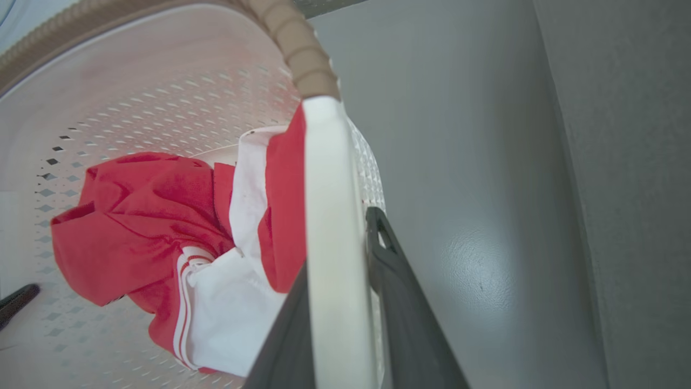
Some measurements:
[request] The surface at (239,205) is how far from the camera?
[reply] 18.2 cm.
